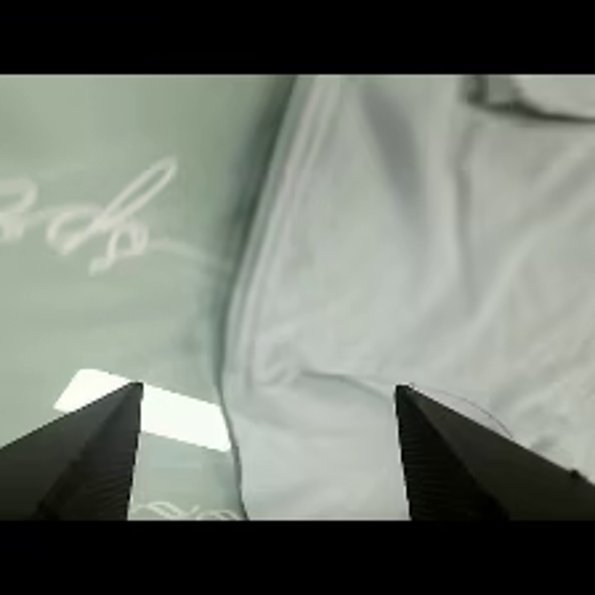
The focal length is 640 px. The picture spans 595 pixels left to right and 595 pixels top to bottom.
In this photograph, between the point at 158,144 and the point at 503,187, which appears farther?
the point at 503,187

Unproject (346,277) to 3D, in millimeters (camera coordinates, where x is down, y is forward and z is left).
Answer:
(-12, 258, -28)

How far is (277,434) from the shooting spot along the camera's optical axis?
293 millimetres

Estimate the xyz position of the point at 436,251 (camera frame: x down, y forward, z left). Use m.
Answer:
(-0.024, 0.273, -0.068)

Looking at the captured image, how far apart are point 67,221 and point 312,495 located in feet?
0.65

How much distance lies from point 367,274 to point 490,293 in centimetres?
7.7

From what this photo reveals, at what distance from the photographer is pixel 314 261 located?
0.25 m

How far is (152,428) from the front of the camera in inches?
10.18

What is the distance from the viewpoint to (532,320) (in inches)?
13.04

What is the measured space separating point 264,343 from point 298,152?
0.08 meters

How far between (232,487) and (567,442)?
0.804 feet

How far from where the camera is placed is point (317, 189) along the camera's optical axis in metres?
0.23

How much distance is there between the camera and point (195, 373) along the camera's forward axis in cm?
25.3

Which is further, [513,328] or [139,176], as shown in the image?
[513,328]

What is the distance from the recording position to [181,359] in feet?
0.81

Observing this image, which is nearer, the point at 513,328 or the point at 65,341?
the point at 65,341

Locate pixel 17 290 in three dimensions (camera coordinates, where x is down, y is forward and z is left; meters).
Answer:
(-0.005, 0.204, 0.083)

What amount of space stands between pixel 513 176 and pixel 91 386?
19.3 centimetres

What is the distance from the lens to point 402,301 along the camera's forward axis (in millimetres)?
279

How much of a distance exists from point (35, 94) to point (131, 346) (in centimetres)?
9.4

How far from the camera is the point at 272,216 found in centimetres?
22.7
